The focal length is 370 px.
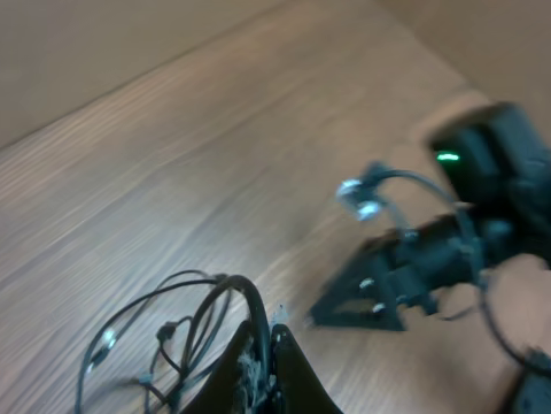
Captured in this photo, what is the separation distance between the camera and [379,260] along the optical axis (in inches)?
11.79

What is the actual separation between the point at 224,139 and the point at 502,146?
42.5 cm

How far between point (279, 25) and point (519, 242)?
2.081ft

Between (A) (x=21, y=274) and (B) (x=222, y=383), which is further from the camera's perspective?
(A) (x=21, y=274)

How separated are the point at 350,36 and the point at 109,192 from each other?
23.13 inches

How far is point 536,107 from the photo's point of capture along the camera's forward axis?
76.1 centimetres

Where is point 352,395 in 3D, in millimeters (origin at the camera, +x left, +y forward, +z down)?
(-103, 496, 250)

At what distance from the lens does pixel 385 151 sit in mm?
685

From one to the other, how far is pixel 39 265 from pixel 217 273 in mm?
226

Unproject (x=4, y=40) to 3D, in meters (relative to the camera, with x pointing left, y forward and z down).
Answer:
(0.308, 0.413, -0.188)

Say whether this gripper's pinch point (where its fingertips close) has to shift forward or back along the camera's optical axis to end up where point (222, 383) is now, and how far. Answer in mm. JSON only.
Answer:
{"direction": "back", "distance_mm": 32}

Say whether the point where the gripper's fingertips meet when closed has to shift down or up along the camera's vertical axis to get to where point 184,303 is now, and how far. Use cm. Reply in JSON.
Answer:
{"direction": "down", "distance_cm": 9.3}

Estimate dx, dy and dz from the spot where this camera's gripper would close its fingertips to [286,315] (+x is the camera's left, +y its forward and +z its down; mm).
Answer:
(-18, 423, 117)

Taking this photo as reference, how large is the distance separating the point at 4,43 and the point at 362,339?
0.583m

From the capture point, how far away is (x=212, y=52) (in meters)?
0.682

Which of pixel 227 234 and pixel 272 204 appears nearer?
pixel 227 234

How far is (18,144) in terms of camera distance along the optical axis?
524mm

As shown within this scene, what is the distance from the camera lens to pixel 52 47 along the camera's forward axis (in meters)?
0.462

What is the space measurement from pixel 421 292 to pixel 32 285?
0.448 metres

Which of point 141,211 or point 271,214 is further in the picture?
point 271,214

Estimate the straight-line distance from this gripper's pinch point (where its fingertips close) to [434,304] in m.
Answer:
0.244

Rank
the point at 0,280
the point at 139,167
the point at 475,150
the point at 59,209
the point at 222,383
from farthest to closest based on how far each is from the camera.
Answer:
the point at 139,167, the point at 59,209, the point at 0,280, the point at 475,150, the point at 222,383

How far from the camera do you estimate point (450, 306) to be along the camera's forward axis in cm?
58.6

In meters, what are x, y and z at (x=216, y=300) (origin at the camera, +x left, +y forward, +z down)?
(0.080, 0.503, 0.126)

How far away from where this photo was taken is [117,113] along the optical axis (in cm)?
58.3

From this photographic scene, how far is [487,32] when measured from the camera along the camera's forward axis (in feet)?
2.435

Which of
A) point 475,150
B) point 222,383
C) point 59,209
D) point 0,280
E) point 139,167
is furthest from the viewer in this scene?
point 139,167
